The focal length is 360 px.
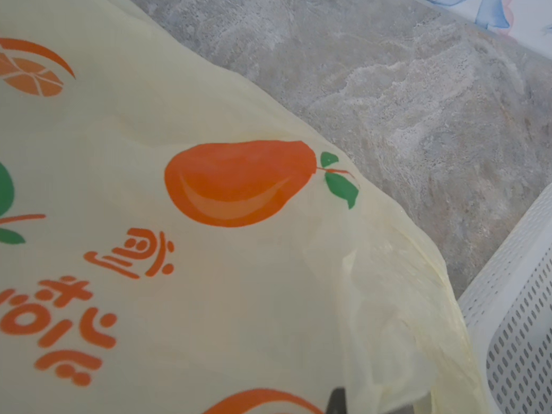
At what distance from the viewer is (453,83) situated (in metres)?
0.373

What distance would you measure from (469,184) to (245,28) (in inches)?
10.44

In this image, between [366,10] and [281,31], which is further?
[366,10]

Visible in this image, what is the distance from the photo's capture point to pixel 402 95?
0.350m

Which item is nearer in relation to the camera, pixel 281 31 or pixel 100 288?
pixel 100 288

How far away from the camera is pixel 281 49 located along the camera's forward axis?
321mm

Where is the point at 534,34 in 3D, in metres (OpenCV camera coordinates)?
(0.358, -0.225, 0.428)

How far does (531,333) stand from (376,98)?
0.955 feet

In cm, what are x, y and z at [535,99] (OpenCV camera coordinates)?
(34.6, -13.5, 41.3)

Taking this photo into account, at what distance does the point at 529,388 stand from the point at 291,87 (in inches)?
14.59

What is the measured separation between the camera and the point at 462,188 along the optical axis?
1.145ft

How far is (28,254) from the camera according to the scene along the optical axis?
21.9 centimetres

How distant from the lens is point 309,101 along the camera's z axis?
1.045 feet

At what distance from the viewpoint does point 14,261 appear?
0.216 meters

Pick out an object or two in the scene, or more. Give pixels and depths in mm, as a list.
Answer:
- white perforated basket (538, 317): 348 mm

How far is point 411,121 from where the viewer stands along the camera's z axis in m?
0.347

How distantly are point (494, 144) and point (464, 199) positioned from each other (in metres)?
0.089

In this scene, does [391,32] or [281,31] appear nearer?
[281,31]
